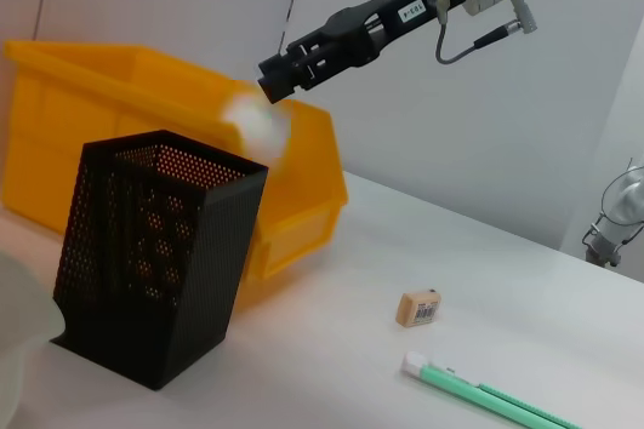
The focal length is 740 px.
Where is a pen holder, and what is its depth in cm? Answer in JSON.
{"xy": [147, 261], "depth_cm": 37.0}
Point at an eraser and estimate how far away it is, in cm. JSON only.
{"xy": [421, 305], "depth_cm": 52.7}
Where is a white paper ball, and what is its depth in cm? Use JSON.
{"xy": [257, 120], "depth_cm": 55.0}
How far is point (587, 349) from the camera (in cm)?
58.3
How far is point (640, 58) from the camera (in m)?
2.440
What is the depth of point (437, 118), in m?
0.876
